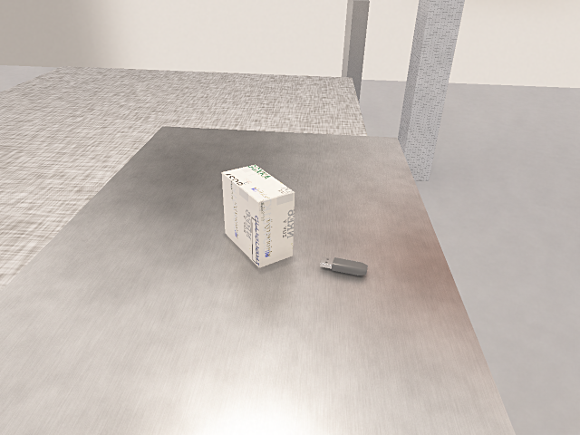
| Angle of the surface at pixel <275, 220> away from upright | 0° |
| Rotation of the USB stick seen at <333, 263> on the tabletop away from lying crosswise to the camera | 16° |
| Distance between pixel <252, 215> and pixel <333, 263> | 9 cm |
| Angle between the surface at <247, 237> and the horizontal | 90° |
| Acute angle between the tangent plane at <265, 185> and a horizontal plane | 0° |
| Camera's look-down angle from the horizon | 30° |
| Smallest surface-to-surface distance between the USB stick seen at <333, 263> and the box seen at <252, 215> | 3 cm |
